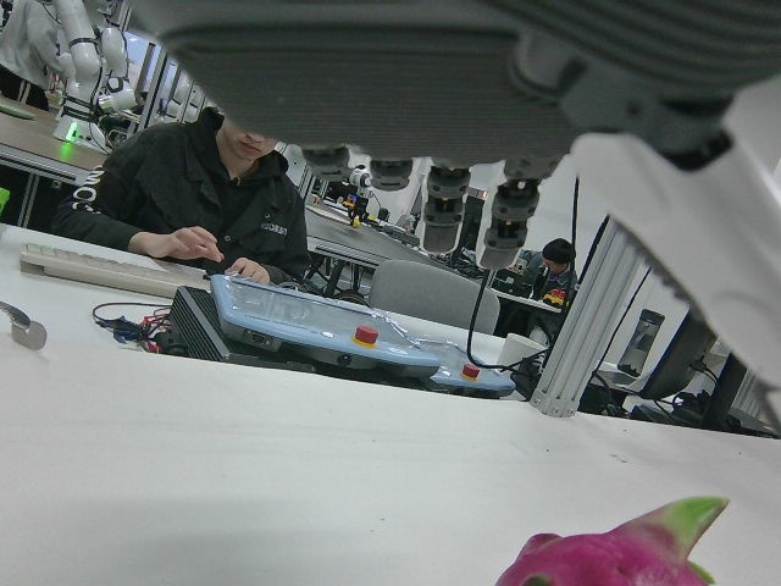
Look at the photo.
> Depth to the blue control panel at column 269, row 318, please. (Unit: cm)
69.3 centimetres
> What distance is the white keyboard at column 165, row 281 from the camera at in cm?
96.3 centimetres
